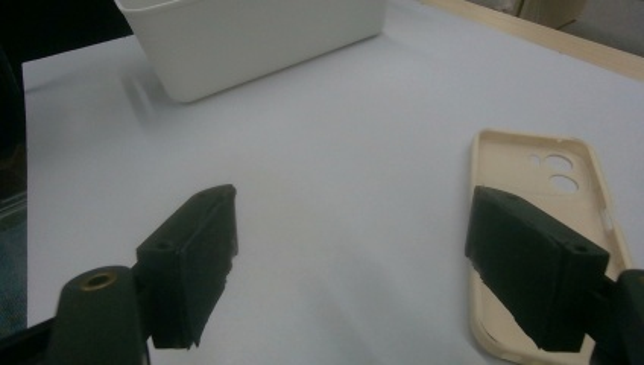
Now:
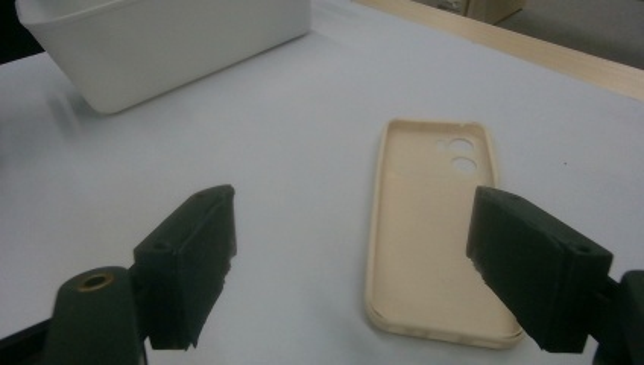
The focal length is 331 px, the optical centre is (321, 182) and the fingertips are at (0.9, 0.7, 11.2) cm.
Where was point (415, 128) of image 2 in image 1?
[506, 140]
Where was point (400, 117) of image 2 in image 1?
[491, 128]
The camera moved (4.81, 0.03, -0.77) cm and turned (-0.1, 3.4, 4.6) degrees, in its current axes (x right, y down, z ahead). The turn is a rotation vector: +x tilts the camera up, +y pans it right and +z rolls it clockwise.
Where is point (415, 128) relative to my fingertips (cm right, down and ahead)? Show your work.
Same point in image 1: (506, 140)
Lens distortion: small
Without the rotation = (506, 140) rotated by (0.1, -3.4, -4.6) degrees = (477, 127)
Disparity in x = 477 - 415 = 62 px
Pixels from centre = 477 - 321 = 156 px
Depth = (focal length · move right - pixels from centre · move ahead) / disparity = (331 · 4.81 - 156 · (-0.77)) / 62 = (1592.11 - (-120.12)) / 62 = 1712.23 / 62 = 27.6 cm
Right of the camera = (x - centre x) · depth / focal length = (415 - 321) · 27.6 / 331 = 7.8 cm
Down from the camera = (y - centre y) · depth / focal length = (128 - 182) · 27.6 / 331 = -4.5 cm
Offset = (right, down, depth) - fingertips = (7.8, -4.5, 27.6) - (0.9, 0.7, 11.2) = (6.9, -5.2, 16.4) cm
Between the fingers? no
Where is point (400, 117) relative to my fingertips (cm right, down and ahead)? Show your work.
Same point in image 1: (491, 128)
Lens distortion: small
Without the rotation = (491, 128) rotated by (0.1, -3.4, -4.6) degrees = (462, 117)
Disparity in x = 462 - 400 = 62 px
Pixels from centre = 462 - 321 = 141 px
Depth = (focal length · move right - pixels from centre · move ahead) / disparity = (331 · 4.81 - 141 · (-0.77)) / 62 = (1592.11 - (-108.57)) / 62 = 1700.68 / 62 = 27.4 cm
Right of the camera = (x - centre x) · depth / focal length = (400 - 321) · 27.4 / 331 = 6.5 cm
Down from the camera = (y - centre y) · depth / focal length = (117 - 182) · 27.4 / 331 = -5.4 cm
Offset = (right, down, depth) - fingertips = (6.5, -5.4, 27.4) - (0.9, 0.7, 11.2) = (5.6, -6.1, 16.2) cm
Between the fingers? no
